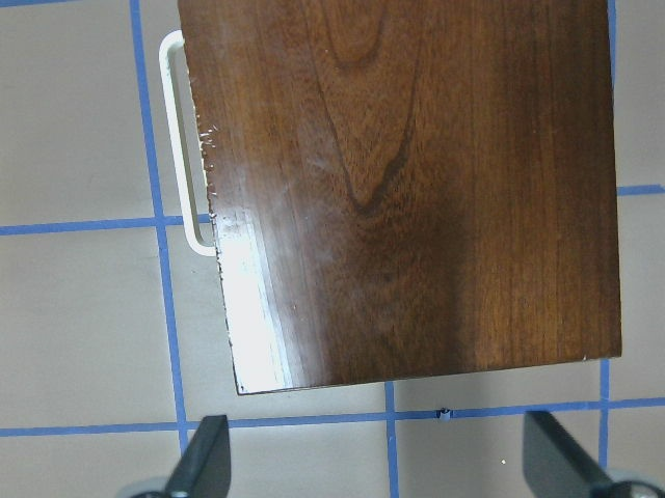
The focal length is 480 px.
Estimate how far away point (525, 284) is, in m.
0.31
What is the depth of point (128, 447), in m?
0.57
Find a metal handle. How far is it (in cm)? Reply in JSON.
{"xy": [174, 42], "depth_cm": 35.2}
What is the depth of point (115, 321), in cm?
54.7
